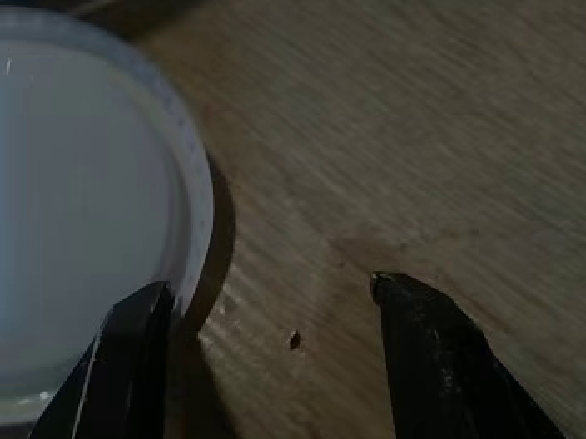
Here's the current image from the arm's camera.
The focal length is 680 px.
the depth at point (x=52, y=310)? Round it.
11 cm
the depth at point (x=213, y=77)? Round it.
14 cm
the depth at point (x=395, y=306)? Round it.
10 cm
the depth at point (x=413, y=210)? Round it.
13 cm
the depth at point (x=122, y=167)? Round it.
12 cm
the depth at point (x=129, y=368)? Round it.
8 cm
